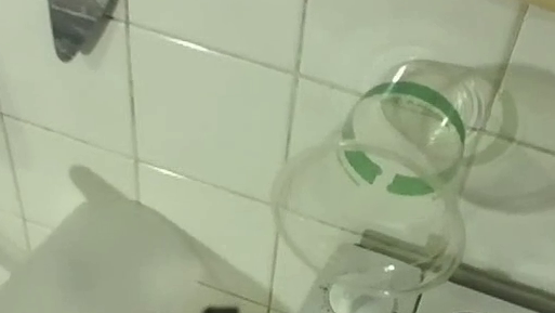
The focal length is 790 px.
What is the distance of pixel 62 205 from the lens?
25.62 inches

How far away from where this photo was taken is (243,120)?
0.524 m

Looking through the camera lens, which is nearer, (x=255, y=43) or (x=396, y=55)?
(x=396, y=55)

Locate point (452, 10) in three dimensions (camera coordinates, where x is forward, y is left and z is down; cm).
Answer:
(42.4, -9.2, -7.6)

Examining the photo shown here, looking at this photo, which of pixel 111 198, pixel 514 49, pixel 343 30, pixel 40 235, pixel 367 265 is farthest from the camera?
pixel 40 235

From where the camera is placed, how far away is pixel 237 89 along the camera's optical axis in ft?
1.672

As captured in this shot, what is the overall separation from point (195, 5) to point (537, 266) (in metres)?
0.267

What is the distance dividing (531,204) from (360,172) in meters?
0.107

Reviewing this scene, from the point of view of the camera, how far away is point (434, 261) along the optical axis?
516mm

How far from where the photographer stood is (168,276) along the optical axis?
0.597m

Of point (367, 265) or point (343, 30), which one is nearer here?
point (343, 30)

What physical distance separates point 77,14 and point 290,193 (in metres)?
0.178

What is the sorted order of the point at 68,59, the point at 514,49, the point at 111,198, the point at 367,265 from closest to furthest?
the point at 514,49, the point at 367,265, the point at 68,59, the point at 111,198

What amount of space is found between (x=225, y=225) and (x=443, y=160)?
184mm

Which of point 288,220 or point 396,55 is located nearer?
point 396,55

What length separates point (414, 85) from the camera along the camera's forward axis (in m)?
0.457

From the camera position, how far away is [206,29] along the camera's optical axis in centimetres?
49.2

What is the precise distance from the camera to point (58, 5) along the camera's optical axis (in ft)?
1.697

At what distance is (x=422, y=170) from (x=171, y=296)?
0.723ft

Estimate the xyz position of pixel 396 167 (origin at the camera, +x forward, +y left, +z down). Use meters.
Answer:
(0.493, -0.074, 0.007)

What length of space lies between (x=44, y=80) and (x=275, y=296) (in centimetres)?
23.2

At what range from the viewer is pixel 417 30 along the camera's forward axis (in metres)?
0.438

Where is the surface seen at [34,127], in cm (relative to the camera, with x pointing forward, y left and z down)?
(60.5, 18.1, -2.1)
